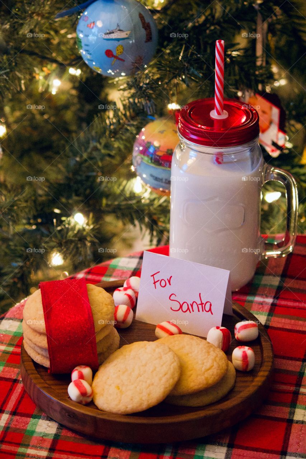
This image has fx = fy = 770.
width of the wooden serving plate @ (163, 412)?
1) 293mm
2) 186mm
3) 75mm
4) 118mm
2
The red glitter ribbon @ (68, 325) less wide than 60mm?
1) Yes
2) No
1
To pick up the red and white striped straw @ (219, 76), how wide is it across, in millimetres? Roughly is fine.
8mm
